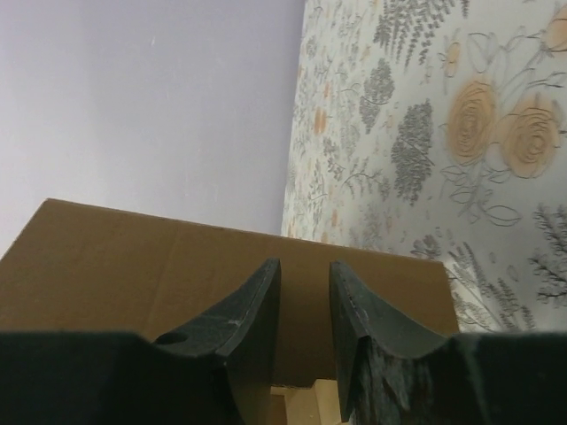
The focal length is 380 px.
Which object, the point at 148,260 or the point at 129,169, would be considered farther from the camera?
the point at 129,169

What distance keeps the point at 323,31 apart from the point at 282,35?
254mm

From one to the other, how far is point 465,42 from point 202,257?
0.525 feet

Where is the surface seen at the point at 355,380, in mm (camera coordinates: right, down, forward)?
(14, 33, 74)

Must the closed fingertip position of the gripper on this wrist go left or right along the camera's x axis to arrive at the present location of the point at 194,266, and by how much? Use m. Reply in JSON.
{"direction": "left", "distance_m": 0.043}

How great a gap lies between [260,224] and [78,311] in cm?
74.0

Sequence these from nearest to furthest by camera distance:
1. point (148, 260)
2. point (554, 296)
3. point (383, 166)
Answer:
point (554, 296) < point (148, 260) < point (383, 166)

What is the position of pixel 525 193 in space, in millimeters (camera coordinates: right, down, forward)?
(91, -7, 138)

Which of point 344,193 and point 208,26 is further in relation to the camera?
point 208,26

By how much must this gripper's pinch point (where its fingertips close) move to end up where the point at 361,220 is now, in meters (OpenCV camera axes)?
(0.058, -0.014, 0.171)

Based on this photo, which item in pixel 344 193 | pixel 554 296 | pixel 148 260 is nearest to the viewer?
pixel 554 296

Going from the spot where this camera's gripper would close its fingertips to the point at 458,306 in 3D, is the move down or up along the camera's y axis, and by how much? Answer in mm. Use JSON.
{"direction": "down", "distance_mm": 25}

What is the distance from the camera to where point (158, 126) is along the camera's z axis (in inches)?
30.86

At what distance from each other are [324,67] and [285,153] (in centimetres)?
34.0

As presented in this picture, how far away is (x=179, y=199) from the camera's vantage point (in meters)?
0.842

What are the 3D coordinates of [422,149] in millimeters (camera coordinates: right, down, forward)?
(82, -37, 221)

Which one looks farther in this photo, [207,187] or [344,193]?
[207,187]

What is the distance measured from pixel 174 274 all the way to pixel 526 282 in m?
0.132

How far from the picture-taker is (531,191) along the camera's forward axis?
0.135 m

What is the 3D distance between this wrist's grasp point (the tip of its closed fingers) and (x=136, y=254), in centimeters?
6.6

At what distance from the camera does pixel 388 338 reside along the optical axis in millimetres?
69

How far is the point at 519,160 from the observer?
5.59 inches

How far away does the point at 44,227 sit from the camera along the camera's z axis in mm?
157

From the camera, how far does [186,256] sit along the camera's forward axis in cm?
15.5

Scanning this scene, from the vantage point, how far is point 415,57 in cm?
23.7

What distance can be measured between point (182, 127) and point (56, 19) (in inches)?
10.85

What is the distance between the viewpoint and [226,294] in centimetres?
14.6
